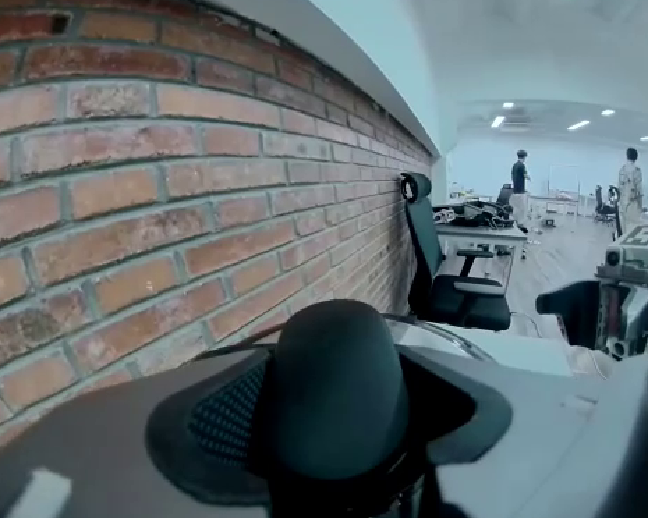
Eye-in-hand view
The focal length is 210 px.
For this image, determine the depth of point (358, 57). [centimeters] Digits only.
37.4
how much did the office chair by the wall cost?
can't tell from the photo
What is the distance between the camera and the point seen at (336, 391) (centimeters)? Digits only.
8.9
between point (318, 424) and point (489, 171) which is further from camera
point (489, 171)
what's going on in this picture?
it's a wide-angle view of a bright office or lab space with a wall on the left, dark office chairs, desks with equipment and a couple of people standing in the background.
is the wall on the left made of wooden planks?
no, it's brick
